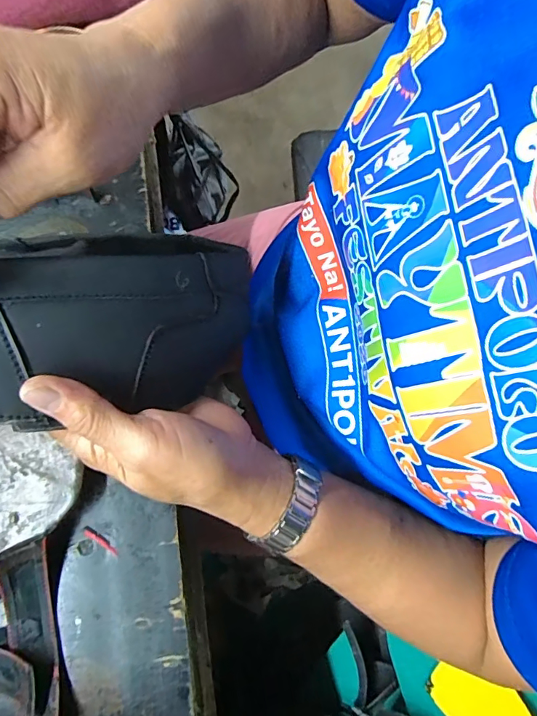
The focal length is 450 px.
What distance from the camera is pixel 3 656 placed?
29.2 cm

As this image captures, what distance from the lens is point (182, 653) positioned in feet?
0.99

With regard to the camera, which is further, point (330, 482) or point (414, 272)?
point (330, 482)

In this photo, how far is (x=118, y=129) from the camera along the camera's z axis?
0.19 metres

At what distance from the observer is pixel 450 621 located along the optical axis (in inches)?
10.32

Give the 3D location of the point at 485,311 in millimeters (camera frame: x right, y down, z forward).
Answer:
(91, -19, 192)

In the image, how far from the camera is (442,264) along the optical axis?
0.672 ft

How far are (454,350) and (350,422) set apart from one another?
0.09 metres

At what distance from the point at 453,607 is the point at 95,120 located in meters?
0.31

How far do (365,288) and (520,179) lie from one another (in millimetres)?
87

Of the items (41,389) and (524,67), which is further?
(41,389)

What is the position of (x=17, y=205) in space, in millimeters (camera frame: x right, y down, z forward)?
(-101, -61, 181)

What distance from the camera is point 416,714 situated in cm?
43.4

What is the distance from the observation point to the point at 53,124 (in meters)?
0.17

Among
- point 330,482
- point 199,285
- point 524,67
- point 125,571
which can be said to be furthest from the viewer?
point 125,571

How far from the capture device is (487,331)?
19.1 centimetres

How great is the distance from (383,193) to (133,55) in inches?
5.03

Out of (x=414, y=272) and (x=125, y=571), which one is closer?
(x=414, y=272)

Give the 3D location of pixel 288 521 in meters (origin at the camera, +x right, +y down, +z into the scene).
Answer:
(0.011, 0.089, 0.244)

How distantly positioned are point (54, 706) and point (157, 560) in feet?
0.35

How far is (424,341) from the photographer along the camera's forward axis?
213 millimetres

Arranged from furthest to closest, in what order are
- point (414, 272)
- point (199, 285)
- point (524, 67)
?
point (199, 285)
point (414, 272)
point (524, 67)

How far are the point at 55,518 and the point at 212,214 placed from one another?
621mm
